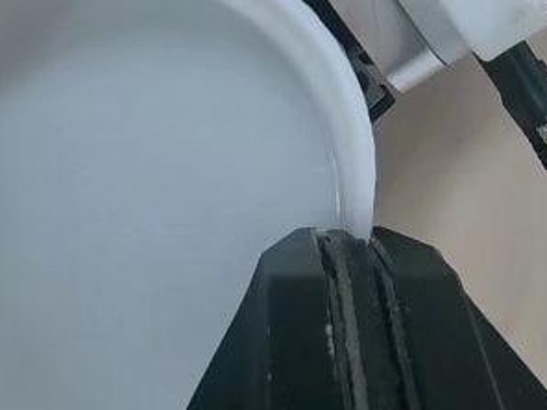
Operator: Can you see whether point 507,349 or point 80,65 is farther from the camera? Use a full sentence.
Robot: Between point 507,349 and point 80,65, the one lying at greater depth is point 80,65.
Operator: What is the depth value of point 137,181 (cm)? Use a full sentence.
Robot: By my estimate, point 137,181 is 10.8 cm from the camera.
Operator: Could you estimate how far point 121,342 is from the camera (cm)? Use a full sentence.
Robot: The distance between the lens and point 121,342 is 10.6 cm.
